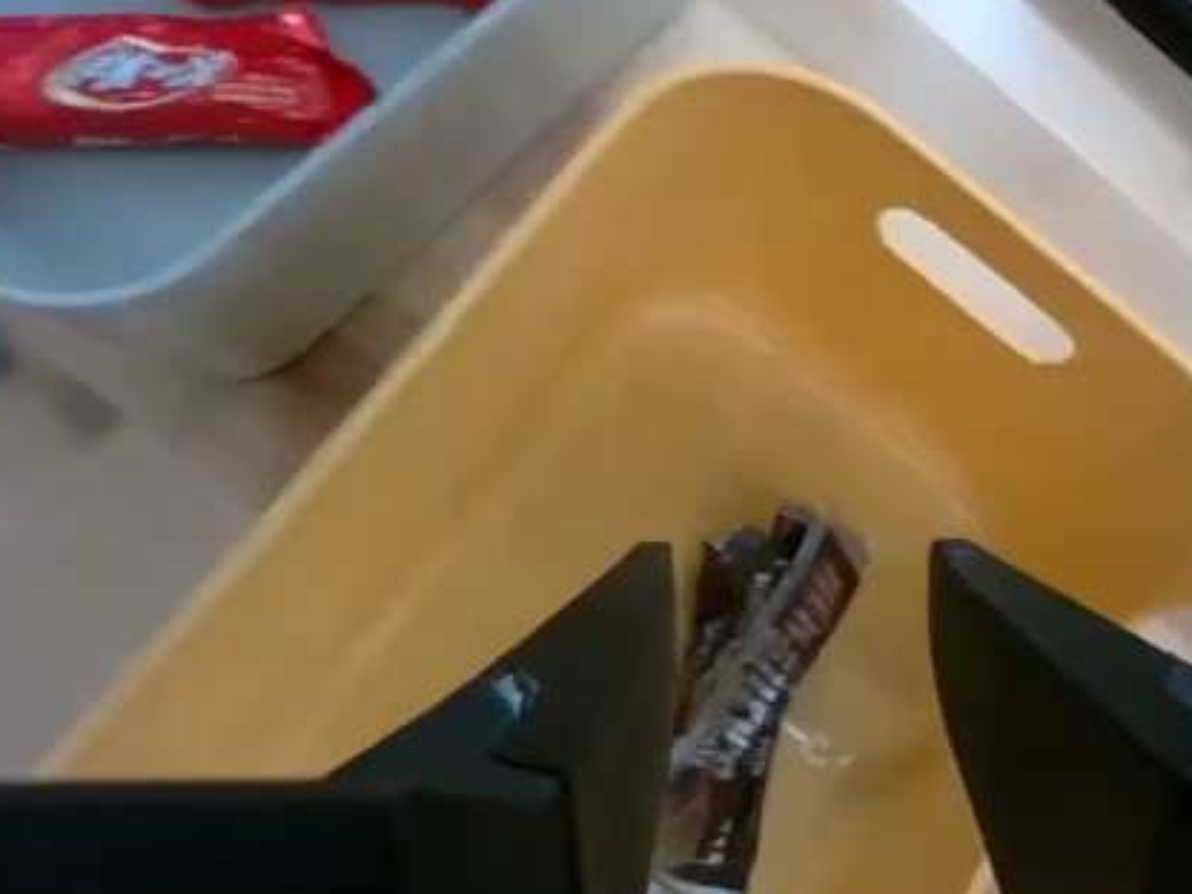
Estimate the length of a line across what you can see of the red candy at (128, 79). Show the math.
True span ≈ 2.9 cm
Endpoints: (128, 16), (129, 143)
Span in the image = √((129 - 128)² + (143 - 16)²) = 127 px
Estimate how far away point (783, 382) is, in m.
0.234
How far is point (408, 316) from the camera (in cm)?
22.1
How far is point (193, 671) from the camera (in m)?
0.137
